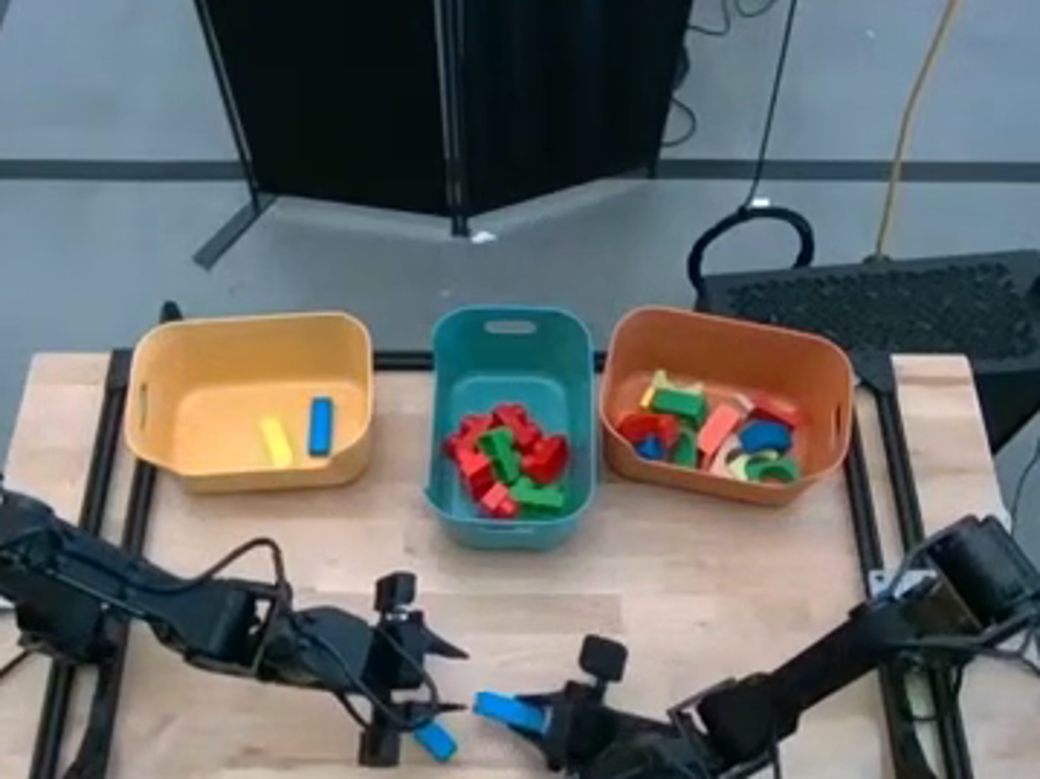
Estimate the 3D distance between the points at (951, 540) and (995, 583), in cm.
4.4
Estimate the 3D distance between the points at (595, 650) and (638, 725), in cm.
8.3
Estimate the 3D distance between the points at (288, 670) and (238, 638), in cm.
5.4
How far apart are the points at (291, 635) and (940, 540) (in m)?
0.50
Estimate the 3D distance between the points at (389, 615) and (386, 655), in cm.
3.5
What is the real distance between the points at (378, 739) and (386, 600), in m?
0.13
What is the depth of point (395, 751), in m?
0.83
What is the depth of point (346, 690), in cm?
84.0
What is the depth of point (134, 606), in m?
0.73
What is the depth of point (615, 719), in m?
0.86
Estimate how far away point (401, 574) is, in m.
0.88
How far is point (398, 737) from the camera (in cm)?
83.5
